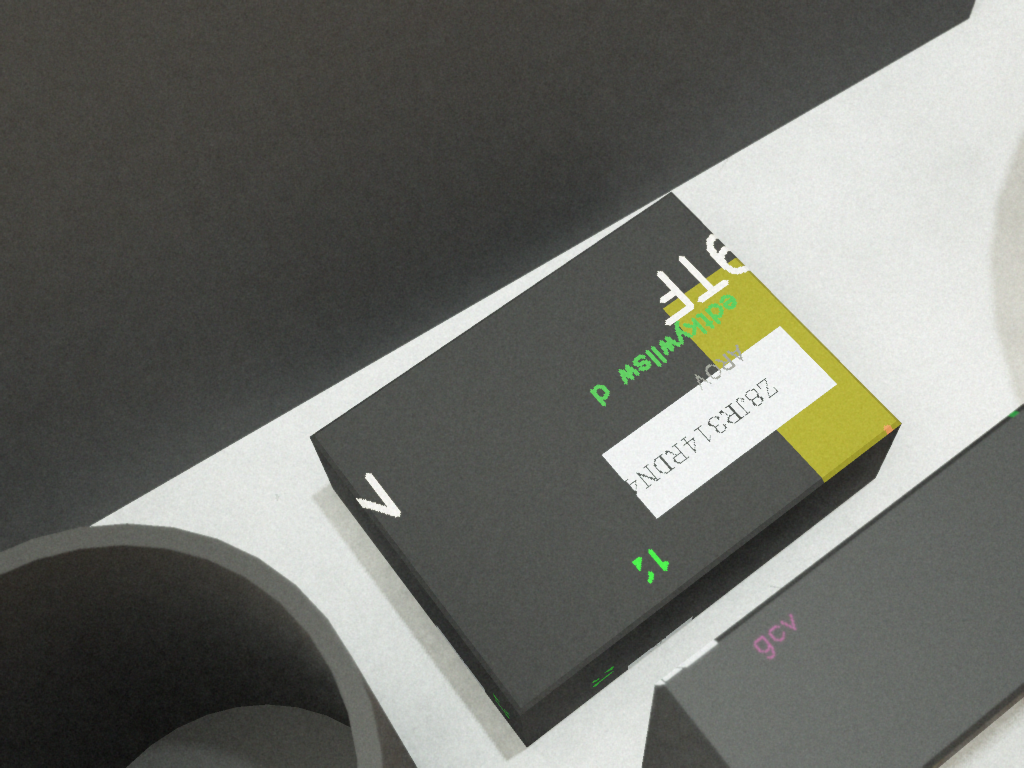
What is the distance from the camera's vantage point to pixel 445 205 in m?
0.260

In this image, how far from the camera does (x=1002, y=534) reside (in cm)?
17.8

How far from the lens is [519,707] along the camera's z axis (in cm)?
23.0

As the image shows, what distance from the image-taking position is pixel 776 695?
6.71 inches

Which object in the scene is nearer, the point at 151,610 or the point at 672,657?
the point at 151,610

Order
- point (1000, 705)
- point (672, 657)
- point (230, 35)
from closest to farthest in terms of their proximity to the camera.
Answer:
point (1000, 705)
point (230, 35)
point (672, 657)

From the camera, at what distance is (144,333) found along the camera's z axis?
0.238m

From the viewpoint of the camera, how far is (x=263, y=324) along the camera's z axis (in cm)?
25.7

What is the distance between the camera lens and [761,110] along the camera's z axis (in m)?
0.302

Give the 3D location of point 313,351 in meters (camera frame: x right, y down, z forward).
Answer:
(-0.040, -0.007, 0.275)

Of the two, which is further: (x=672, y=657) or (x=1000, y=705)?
(x=672, y=657)

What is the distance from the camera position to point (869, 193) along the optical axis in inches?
11.99

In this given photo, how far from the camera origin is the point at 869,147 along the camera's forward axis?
310 mm

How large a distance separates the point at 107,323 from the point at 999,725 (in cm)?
17.5

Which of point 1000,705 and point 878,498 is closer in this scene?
point 1000,705

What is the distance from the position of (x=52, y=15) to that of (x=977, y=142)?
21.2cm

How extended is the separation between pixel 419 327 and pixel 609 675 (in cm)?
8.5

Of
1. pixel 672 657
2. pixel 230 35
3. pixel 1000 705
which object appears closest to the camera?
pixel 1000 705

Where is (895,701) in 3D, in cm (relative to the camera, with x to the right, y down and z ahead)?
(4.7, 3.9, 16.9)

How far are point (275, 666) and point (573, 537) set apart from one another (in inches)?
2.21

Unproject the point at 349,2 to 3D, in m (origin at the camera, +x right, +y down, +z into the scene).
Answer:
(-0.024, -0.057, 0.203)

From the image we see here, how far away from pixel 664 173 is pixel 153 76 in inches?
5.34
